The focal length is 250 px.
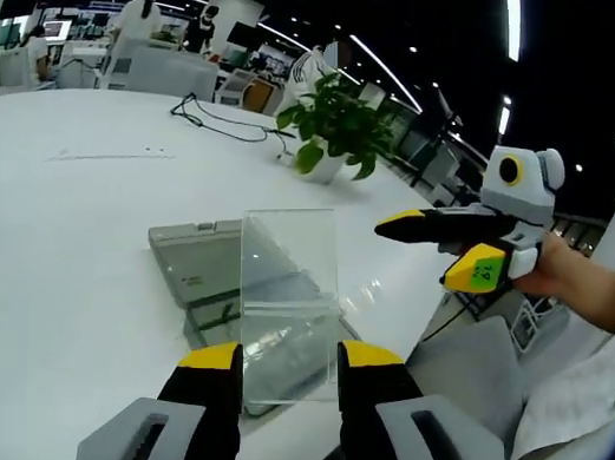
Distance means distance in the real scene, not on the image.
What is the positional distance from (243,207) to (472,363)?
1.476 feet

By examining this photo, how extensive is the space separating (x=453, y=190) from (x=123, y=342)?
18.375 feet

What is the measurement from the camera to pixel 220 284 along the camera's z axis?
25.0 centimetres

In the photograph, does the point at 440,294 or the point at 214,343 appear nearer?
the point at 214,343

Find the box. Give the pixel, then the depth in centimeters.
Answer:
(194, 265), 25.3 centimeters

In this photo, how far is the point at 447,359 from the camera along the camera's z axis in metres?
0.29

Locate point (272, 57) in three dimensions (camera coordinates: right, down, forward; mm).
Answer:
(-671, -3683, 4324)

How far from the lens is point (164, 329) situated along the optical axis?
0.656 feet

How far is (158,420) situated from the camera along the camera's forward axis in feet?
0.14

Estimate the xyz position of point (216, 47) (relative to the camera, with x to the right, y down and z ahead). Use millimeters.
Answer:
(-1333, -2847, 2898)

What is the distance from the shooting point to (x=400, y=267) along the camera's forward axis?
0.57 m

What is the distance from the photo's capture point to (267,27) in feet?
13.16

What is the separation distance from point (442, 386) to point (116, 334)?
1.226ft

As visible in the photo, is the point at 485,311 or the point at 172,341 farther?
the point at 485,311

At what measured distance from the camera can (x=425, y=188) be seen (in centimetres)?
519.6

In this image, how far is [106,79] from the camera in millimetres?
988

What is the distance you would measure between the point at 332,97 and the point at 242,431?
73.3cm

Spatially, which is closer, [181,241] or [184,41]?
[181,241]
